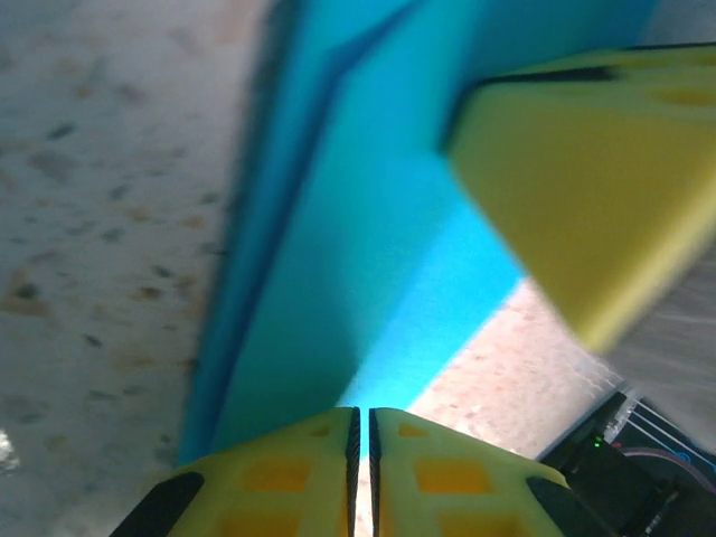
Prompt: What distance is the spot at [463, 198] from the camera at? No need to be exact.
Response: about 0.09 meters

Prompt: is the spot at [670, 276] further away than 0.1 meters from cam
Response: no

Prompt: Depth estimate for the spot at [47, 242], please. No need to be exact.
Response: about 0.04 meters

Prompt: Estimate the real-world distance between the spot at [445, 318] and the spot at [659, 182]. No need to be exact.
Response: about 0.06 meters

